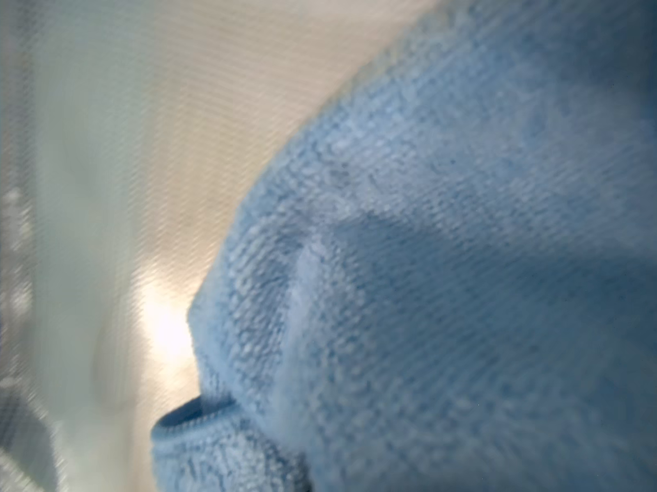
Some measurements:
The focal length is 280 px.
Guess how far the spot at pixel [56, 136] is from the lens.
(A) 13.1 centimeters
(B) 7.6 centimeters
A
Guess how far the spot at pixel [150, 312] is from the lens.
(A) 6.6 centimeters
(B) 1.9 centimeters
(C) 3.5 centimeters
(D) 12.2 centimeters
D
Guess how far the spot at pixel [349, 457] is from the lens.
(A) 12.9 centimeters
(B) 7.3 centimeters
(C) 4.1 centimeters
B
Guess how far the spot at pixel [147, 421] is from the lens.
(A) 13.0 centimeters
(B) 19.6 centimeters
A
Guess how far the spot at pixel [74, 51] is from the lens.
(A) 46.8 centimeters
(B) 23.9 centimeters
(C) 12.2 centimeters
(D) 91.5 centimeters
C
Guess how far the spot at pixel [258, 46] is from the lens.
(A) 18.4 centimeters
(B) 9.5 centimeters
B
